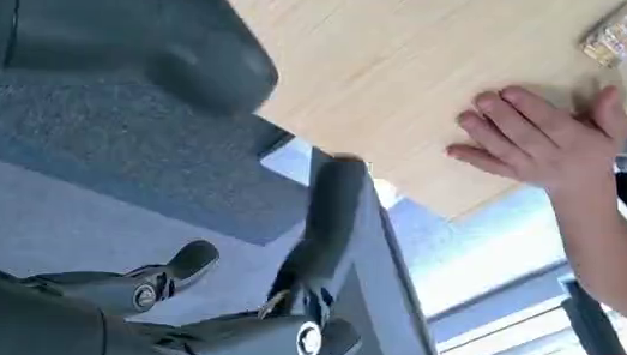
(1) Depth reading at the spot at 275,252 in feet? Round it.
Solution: 7
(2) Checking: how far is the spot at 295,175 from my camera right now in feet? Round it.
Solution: 6
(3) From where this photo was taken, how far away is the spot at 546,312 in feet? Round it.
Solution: 11
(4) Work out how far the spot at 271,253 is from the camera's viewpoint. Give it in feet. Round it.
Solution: 7
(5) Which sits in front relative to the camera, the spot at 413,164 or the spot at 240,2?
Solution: spot at 240,2
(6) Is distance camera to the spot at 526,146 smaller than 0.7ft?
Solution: Nope
